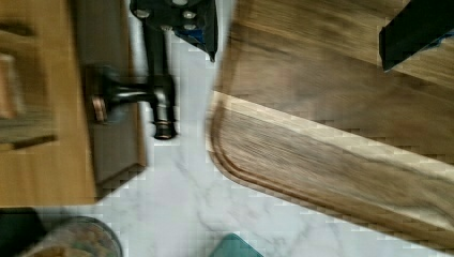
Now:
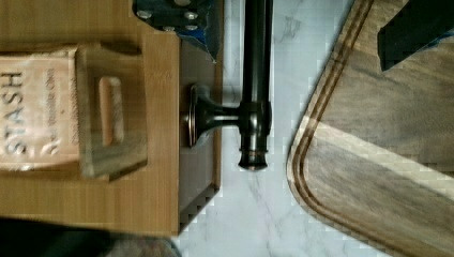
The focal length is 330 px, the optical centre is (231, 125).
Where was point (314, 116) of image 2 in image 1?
[222, 90]
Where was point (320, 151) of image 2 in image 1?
[232, 121]
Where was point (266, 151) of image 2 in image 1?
[175, 121]
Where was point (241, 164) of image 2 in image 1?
[152, 134]
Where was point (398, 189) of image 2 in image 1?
[301, 145]
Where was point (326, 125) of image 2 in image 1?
[234, 98]
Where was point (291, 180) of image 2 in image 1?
[210, 150]
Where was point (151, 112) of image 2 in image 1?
[55, 90]
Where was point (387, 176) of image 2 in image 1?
[290, 135]
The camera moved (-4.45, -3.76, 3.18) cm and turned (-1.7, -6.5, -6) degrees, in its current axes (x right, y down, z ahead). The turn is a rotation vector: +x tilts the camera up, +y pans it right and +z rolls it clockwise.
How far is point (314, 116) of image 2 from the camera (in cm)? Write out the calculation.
Match in image 1: (222, 90)
Lens distortion: small
Corrected for the turn = (222, 90) rotated by (1.7, 6.5, 6) degrees = (264, 81)
Parallax in x = 264 - 314 = -50 px
Pixels from centre = 264 - 231 = 33 px
Depth = (focal length * move right - pixels from centre * move ahead) / parallax = (330 * (-4.45) - 33 * 3.18) / (-50) = (-1468.5 - 104.94) / (-50) = -1573.44 / (-50) = 31.5 cm
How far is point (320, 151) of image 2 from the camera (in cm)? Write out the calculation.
Match in image 1: (232, 121)
Lens distortion: small
Corrected for the turn = (232, 121) rotated by (1.7, 6.5, 6) degrees = (270, 113)
Parallax in x = 270 - 320 = -50 px
Pixels from centre = 270 - 231 = 39 px
Depth = (focal length * move right - pixels from centre * move ahead) / parallax = (330 * (-4.45) - 39 * 3.18) / (-50) = (-1468.5 - 124.02) / (-50) = -1592.52 / (-50) = 31.9 cm
